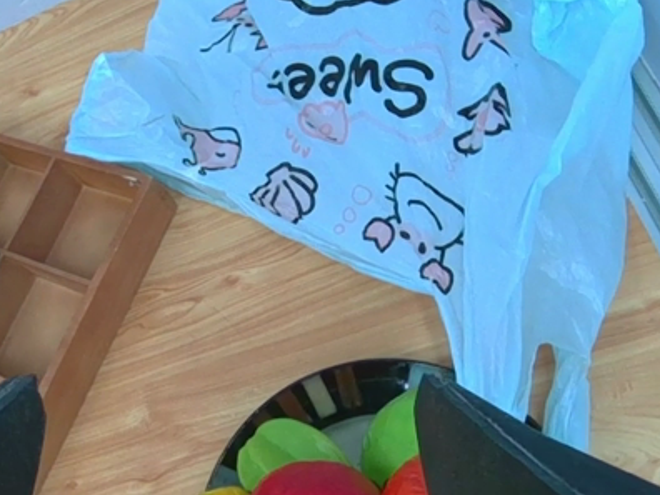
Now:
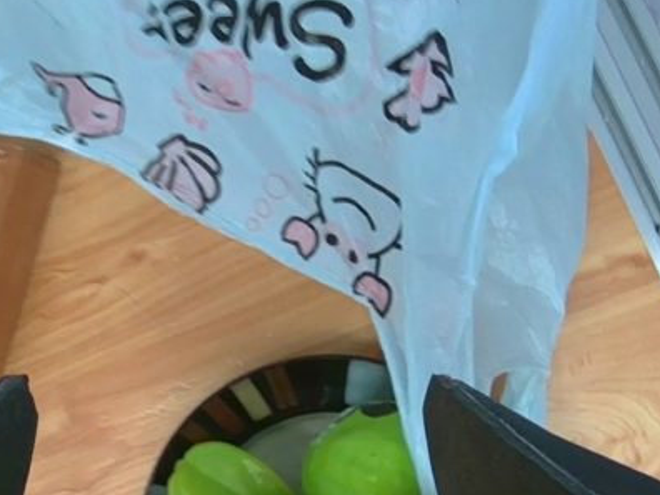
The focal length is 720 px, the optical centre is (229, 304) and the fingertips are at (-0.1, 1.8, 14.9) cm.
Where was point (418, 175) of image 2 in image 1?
[479, 184]
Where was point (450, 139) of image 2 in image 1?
[507, 157]
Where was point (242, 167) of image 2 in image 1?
[335, 184]
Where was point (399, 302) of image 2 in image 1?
[459, 283]
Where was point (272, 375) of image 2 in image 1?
[341, 374]
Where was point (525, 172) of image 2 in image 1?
[570, 200]
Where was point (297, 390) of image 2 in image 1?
[362, 391]
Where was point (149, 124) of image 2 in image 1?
[261, 157]
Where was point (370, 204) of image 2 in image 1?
[439, 209]
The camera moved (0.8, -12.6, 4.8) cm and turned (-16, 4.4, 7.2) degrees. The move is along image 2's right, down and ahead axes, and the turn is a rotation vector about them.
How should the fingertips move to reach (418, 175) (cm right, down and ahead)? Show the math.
Match in image 1: (479, 184)
Lens distortion: small
Without the rotation = (479, 184) rotated by (16, -4.4, -7.2) degrees = (408, -63)
Shift in y = -63 - 175 = -238 px
Pixels from centre = -63 - 304 = -367 px
Depth = (focal length * move down - pixels from centre * move ahead) / shift = (720 * (-12.6) - (-367) * 4.8) / (-238) = (-9072 - (-1761.6)) / (-238) = -7310.4 / (-238) = 30.7 cm
Right of the camera = (x - centre x) * depth / focal length = (418 - 229) * 30.7 / 720 = 8.1 cm
Down from the camera = (y - centre y) * depth / focal length = (175 - 304) * 30.7 / 720 = -5.5 cm
From the fingertips = (right, down, depth) - fingertips = (8.1, -5.5, 30.7) - (-0.1, 1.8, 14.9) = (8.2, -7.3, 15.8) cm
Would closing now pinch that exact spot? no
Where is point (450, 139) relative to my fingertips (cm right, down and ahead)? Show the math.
Match in image 1: (507, 157)
Lens distortion: small
Without the rotation = (507, 157) rotated by (16, -4.4, -7.2) degrees = (436, -98)
Shift in y = -98 - 139 = -237 px
Pixels from centre = -98 - 304 = -402 px
Depth = (focal length * move down - pixels from centre * move ahead) / shift = (720 * (-12.6) - (-402) * 4.8) / (-237) = (-9072 - (-1929.6)) / (-237) = -7142.4 / (-237) = 30.1 cm
Right of the camera = (x - centre x) * depth / focal length = (450 - 229) * 30.1 / 720 = 9.2 cm
Down from the camera = (y - centre y) * depth / focal length = (139 - 304) * 30.1 / 720 = -6.9 cm
From the fingertips = (right, down, depth) - fingertips = (9.2, -6.9, 30.1) - (-0.1, 1.8, 14.9) = (9.3, -8.7, 15.2) cm
Would closing now pinch that exact spot? no
